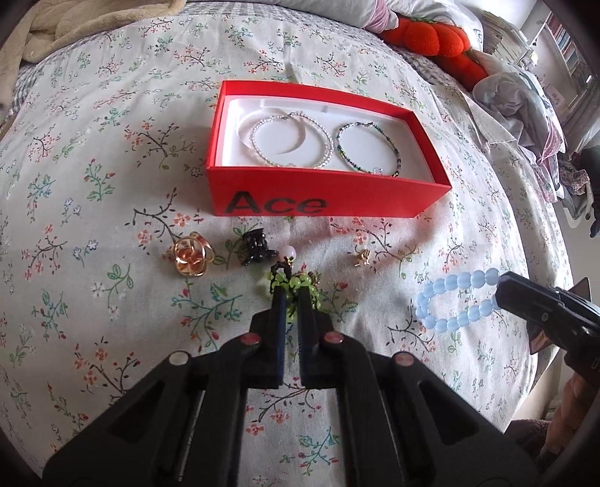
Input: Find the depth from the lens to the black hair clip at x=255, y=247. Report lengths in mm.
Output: 144 mm
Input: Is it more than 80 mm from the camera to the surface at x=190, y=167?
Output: Yes
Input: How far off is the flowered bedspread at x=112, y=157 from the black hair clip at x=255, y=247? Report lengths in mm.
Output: 155 mm
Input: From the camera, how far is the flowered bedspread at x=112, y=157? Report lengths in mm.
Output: 150 mm
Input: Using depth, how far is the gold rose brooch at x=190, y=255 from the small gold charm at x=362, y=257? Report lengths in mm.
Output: 121 mm
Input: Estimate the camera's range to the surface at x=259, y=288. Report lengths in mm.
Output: 146 mm
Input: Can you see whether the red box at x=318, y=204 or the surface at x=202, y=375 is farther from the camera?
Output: The red box at x=318, y=204
